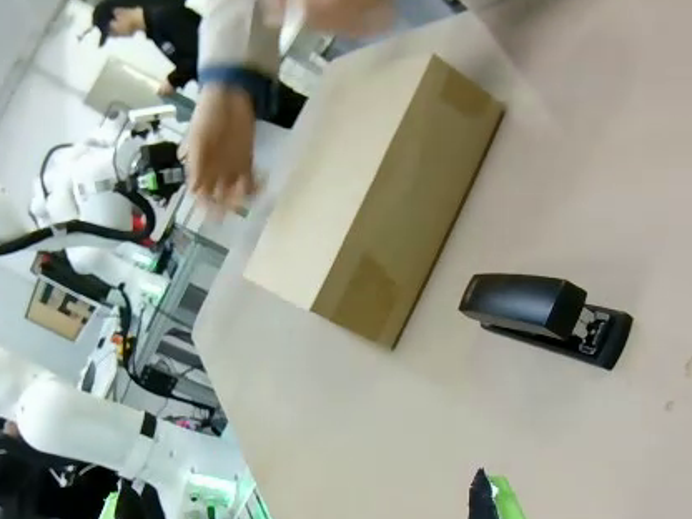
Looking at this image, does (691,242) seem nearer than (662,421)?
No

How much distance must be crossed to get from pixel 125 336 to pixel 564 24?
2408 mm

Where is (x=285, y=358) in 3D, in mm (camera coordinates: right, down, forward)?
(-71, 115, 700)

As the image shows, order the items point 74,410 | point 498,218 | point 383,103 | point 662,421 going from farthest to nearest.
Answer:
point 74,410 → point 383,103 → point 498,218 → point 662,421

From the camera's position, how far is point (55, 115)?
5515 mm

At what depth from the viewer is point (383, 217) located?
19.20 inches

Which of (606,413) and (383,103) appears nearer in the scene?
(606,413)

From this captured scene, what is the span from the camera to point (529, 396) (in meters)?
0.355

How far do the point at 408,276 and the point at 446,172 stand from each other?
3.75 inches

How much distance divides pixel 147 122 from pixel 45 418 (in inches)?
20.53

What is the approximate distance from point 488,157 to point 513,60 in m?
0.115

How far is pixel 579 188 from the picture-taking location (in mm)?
399

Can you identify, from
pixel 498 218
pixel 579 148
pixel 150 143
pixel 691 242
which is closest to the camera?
pixel 691 242

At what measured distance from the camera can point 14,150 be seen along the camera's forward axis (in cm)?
534.1

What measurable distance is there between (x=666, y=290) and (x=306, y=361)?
0.420 metres

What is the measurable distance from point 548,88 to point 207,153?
35.6 cm

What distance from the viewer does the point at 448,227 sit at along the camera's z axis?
51.6 centimetres

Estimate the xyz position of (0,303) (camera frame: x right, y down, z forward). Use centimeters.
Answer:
(-318.9, 35.6, 497.8)

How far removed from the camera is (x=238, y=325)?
3.001 ft

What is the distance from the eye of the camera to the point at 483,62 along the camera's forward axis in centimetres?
60.7

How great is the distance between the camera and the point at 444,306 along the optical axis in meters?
0.477

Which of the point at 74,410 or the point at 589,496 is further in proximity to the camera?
the point at 74,410

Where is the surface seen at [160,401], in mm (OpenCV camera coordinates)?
(-820, 625, 2547)
